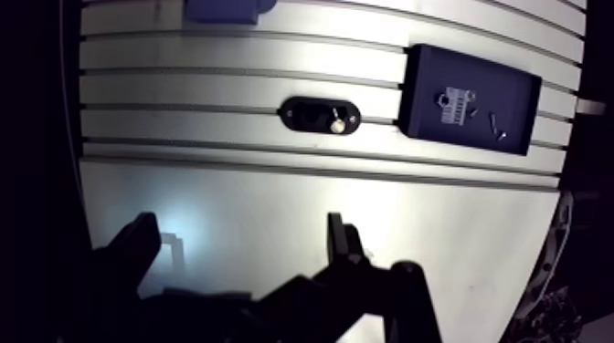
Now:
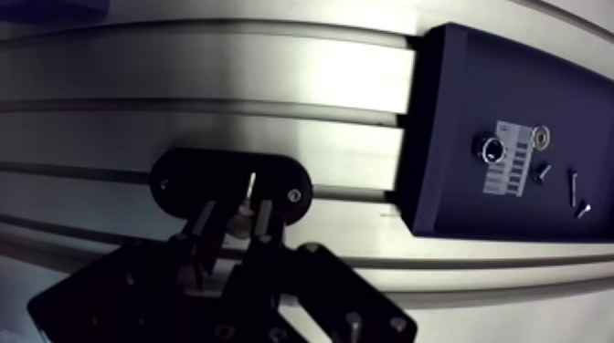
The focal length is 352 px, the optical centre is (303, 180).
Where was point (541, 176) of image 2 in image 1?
[471, 115]
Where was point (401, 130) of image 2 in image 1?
[401, 91]
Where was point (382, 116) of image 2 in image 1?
[391, 84]
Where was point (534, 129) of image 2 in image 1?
[467, 91]
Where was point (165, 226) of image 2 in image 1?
[287, 137]
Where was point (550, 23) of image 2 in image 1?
[477, 38]
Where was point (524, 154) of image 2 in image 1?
[461, 103]
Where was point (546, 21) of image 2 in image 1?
[475, 37]
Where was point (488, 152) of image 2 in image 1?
[442, 102]
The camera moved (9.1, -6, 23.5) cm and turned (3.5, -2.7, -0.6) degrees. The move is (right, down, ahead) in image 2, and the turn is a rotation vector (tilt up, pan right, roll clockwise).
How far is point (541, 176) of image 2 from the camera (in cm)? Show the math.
Match in image 1: (471, 115)
Lens distortion: too large to triangulate
Depth by eye ~ 20.4 cm
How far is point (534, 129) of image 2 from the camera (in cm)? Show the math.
Match in image 1: (467, 91)
Lens distortion: too large to triangulate
Depth by eye ~ 20.3 cm
